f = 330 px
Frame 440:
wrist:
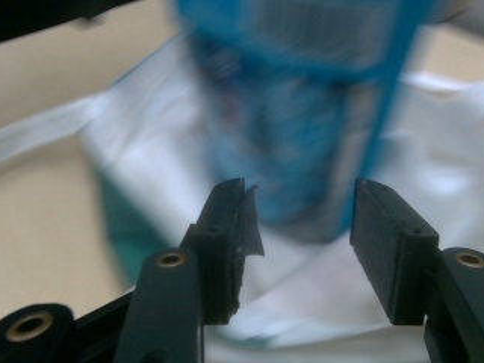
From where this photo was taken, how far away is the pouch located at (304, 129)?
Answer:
159 mm.
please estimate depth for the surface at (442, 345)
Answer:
63 mm.
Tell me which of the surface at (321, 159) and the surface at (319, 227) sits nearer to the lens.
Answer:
The surface at (321, 159).
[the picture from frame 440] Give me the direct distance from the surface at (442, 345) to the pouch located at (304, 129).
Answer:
113 mm.
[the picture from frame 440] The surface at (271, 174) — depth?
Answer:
188 mm.
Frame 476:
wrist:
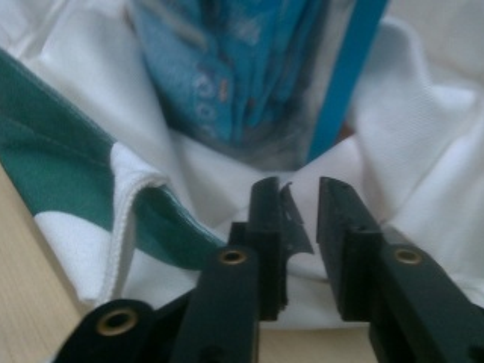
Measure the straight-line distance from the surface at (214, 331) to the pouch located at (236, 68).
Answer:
112 mm.
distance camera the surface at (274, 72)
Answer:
136 mm.
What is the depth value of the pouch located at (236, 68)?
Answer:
139 mm.
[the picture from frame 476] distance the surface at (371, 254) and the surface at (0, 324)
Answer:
170 mm.
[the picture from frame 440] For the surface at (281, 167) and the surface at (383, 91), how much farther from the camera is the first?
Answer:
42 mm.
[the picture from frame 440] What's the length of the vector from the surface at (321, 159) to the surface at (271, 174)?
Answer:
31 mm.
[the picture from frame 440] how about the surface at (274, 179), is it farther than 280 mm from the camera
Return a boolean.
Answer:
False
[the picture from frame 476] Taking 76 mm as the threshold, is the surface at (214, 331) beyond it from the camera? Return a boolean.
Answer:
False
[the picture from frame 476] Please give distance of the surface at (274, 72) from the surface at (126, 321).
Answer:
109 mm.
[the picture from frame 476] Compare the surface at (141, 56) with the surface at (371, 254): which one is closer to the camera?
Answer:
The surface at (371, 254).
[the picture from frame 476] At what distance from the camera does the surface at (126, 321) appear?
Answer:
61 mm.
